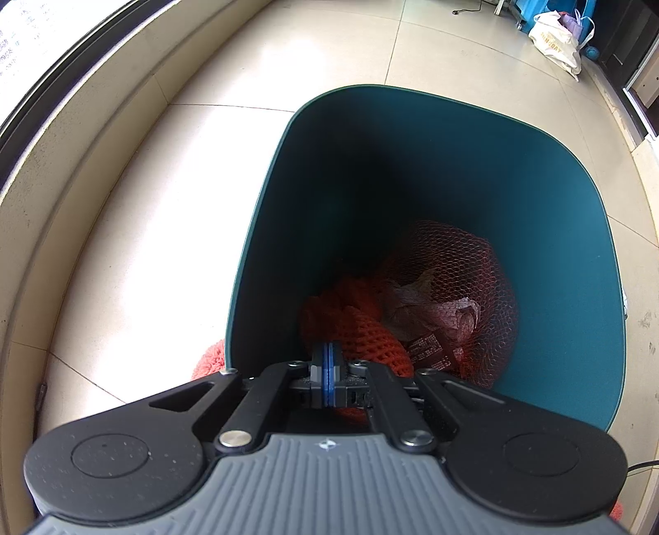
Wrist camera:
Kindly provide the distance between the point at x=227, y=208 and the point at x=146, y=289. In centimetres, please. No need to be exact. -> 18 centimetres
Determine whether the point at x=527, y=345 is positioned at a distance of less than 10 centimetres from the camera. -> no
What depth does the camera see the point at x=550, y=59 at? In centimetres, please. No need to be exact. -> 73 centimetres
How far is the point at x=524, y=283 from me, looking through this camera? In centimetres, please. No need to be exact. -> 25 centimetres
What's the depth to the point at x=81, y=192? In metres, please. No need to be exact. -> 0.41 metres
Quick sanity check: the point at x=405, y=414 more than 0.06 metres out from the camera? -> yes
